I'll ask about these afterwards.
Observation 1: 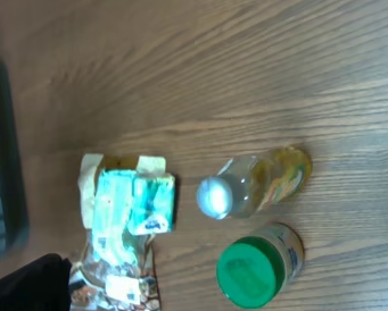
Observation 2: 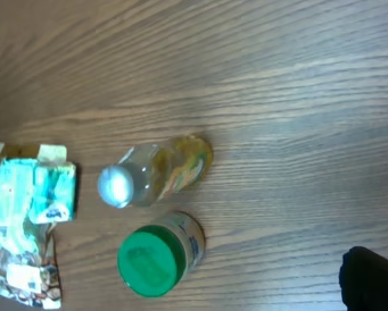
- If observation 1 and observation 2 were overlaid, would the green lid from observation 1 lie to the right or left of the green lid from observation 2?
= right
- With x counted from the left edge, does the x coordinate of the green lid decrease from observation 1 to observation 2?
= yes
